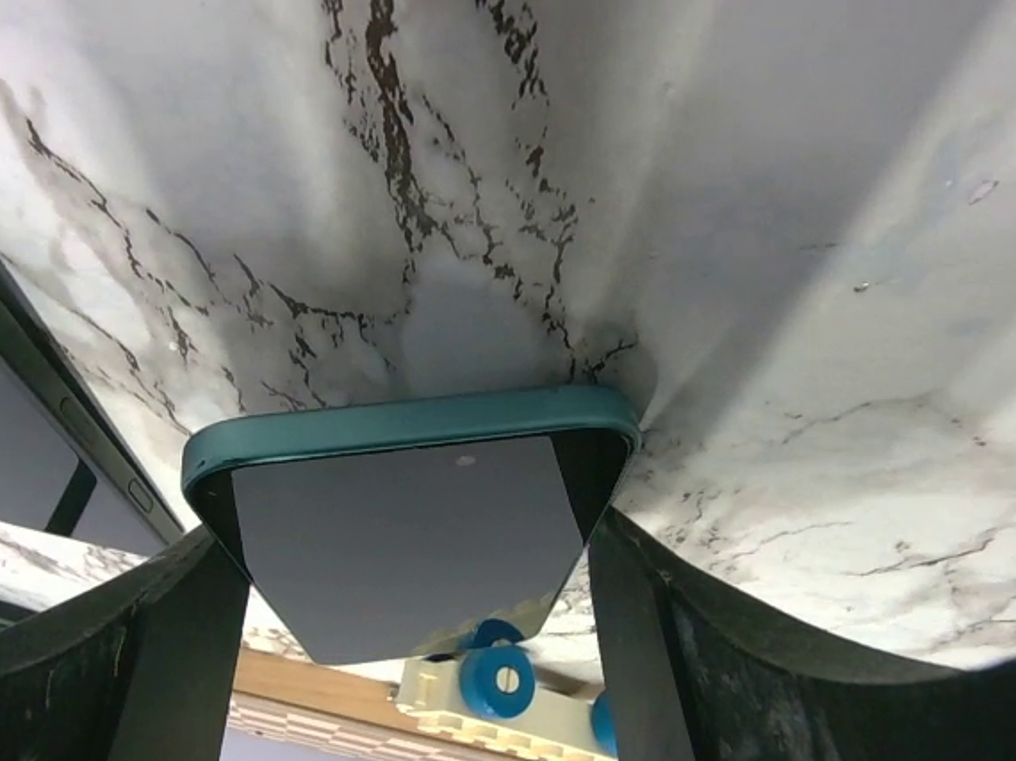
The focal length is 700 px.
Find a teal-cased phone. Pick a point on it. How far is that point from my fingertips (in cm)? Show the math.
Where the fingertips would meet: at (423, 524), depth ≈ 14.9 cm
Teal-cased phone: at (407, 544), depth ≈ 14.0 cm
Forward = object depth − fingertip depth = 14.0 − 14.9 = -0.9 cm
Right of the fingertips ≈ -0.3 cm
Down from the fingertips ≈ 0.3 cm
Total distance = √(forward² + right² + down²) = √((-0.9)² + (-0.3)² + 0.3²) = 1.0 cm
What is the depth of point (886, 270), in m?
0.082
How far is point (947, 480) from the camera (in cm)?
11.6
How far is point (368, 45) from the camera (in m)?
0.071
